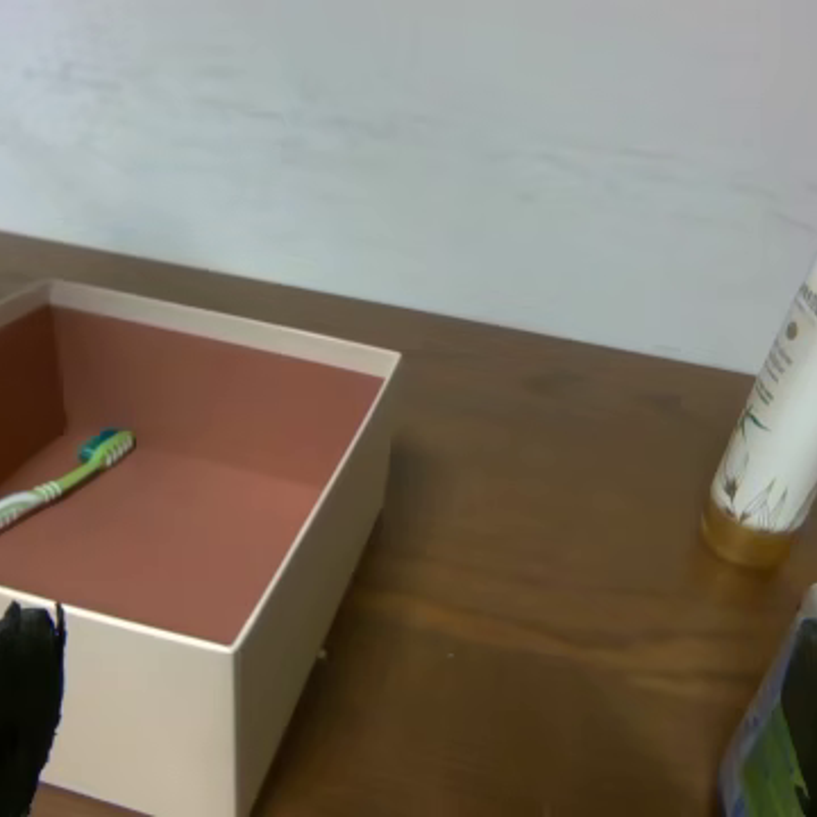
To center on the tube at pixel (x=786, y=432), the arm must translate right.
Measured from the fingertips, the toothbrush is thirty-four centimetres away.
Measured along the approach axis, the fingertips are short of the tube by twenty-three centimetres.
